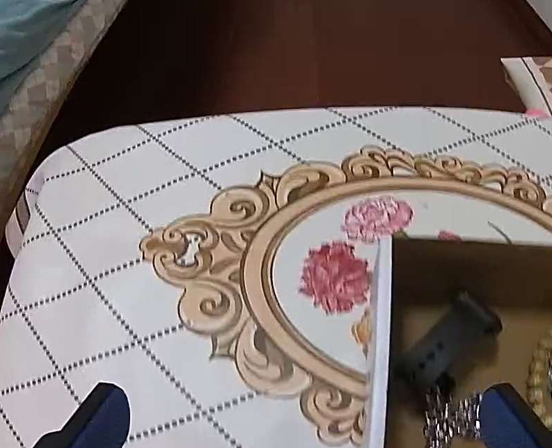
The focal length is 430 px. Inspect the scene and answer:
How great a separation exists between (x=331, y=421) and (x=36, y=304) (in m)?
0.221

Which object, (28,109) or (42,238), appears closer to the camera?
(42,238)

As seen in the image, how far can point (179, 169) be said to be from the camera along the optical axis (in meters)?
0.328

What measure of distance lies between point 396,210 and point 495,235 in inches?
2.82

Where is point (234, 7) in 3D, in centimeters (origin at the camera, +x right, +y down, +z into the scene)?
(-14.7, -74.3, 132.8)

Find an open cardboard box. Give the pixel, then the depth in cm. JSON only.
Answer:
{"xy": [378, 366], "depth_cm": 16.0}

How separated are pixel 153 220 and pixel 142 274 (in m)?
0.043

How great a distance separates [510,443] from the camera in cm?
8.2

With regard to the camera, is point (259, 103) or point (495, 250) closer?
point (495, 250)

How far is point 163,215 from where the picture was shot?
30.4 cm

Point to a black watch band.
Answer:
(445, 341)

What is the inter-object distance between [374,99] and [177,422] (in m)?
0.927

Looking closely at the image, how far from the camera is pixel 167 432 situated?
8.63 inches

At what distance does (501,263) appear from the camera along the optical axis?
0.196 m

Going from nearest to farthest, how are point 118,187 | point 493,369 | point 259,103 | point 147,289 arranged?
point 493,369
point 147,289
point 118,187
point 259,103

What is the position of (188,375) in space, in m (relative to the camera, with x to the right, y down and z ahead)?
(-0.053, 0.088, 0.237)

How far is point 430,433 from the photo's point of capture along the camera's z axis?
0.198 m

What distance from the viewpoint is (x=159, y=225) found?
30.0 cm

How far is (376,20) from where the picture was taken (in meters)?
1.204
